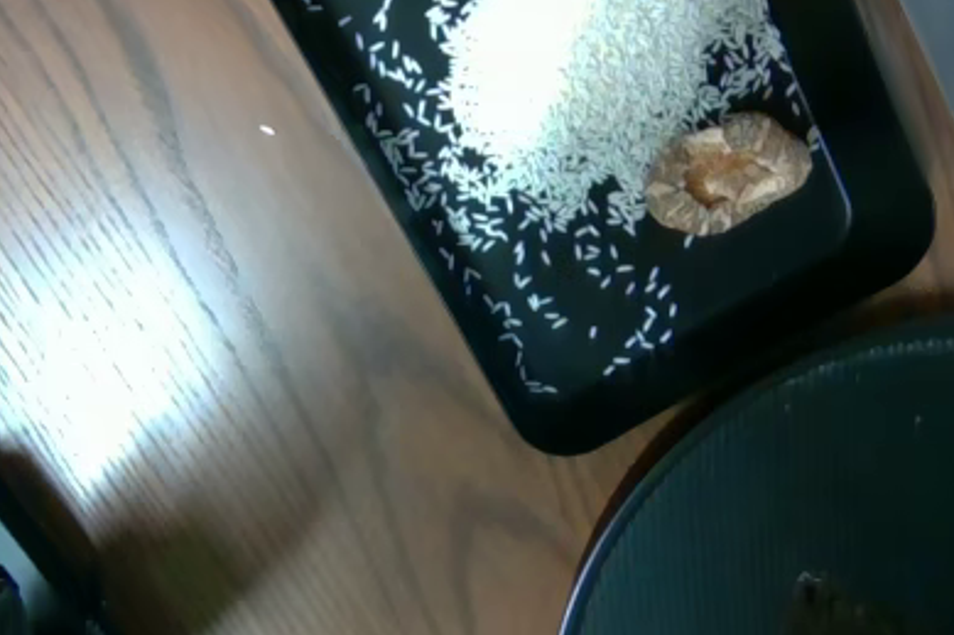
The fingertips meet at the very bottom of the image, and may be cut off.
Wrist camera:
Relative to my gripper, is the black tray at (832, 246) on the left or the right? right
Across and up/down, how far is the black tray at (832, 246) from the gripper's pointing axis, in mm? 188 mm right and 45 mm down
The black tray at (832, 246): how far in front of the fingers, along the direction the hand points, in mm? 260 mm
